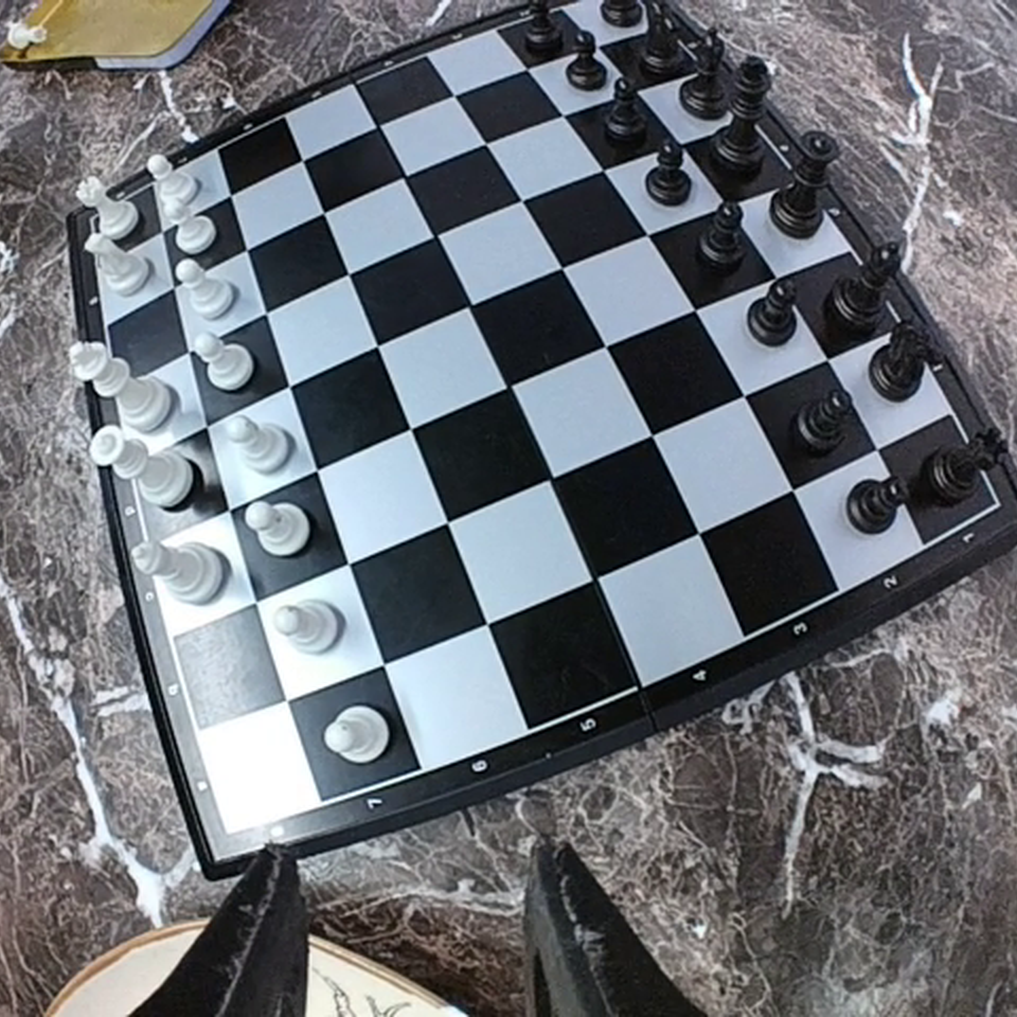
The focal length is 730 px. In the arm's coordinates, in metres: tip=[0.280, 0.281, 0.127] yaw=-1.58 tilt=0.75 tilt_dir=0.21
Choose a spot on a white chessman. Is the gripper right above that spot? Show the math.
White chessman: at (162, 475)
Where the gripper would land: (489, 799)
Error right in the image ≈ -0.100 m
Error up in the image ≈ 0.097 m
Image right, in the arm's axes = (cos(yaw), sin(yaw)) = (cos(-1.58), sin(-1.58)) = (-0.009, -1.000)
Image up, in the arm's axes = (-sin(yaw), cos(yaw)) = (1.000, -0.009)
Move = error right × image right + error up × image up = -0.100 × (-0.009, -1.000) + 0.097 × (1.000, -0.009) = (0.098, 0.099) m
Target = tip + move = (0.280, 0.281) + (0.098, 0.099) = (0.378, 0.380) m
Length of the move = √(0.098² + 0.099²) = 0.139 m
Lined up (within 0.02 m)? 0.139 ≥ 0.02, so no
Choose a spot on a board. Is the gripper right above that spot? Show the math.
Board: at (581, 539)
Where the gripper would land: (489, 799)
Error right in the image ≈ 0.027 m
Error up in the image ≈ 0.071 m
Image right, in the arm's axes = (cos(yaw), sin(yaw)) = (cos(-1.58), sin(-1.58)) = (-0.009, -1.000)
Image up, in the arm's axes = (-sin(yaw), cos(yaw)) = (1.000, -0.009)
Move = error right × image right + error up × image up = 0.027 × (-0.009, -1.000) + 0.071 × (1.000, -0.009) = (0.071, -0.028) m
Target = tip + move = (0.280, 0.281) + (0.071, -0.028) = (0.351, 0.253) m
Length of the move = √(0.071² + (-0.028)²) = 0.076 m
Lined up (within 0.02 m)? 0.076 ≥ 0.02, so no
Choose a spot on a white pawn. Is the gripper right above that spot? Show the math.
White pawn: at (278, 524)
Where the gripper would land: (489, 799)
Error right in the image ≈ -0.059 m
Error up in the image ≈ 0.079 m
Image right, in the arm's axes = (cos(yaw), sin(yaw)) = (cos(-1.58), sin(-1.58)) = (-0.009, -1.000)
Image up, in the arm's axes = (-sin(yaw), cos(yaw)) = (1.000, -0.009)
Move = error right × image right + error up × image up = -0.059 × (-0.009, -1.000) + 0.079 × (1.000, -0.009) = (0.080, 0.058) m
Target = tip + move = (0.280, 0.281) + (0.080, 0.058) = (0.360, 0.339) m
Length of the move = √(0.080² + 0.058²) = 0.099 m
Lined up (within 0.02 m)? 0.099 ≥ 0.02, so no
